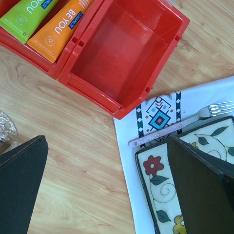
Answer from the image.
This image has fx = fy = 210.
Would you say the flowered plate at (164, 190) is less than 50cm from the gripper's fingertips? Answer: yep
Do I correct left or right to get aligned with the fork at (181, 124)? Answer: right
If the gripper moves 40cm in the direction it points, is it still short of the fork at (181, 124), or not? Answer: nope
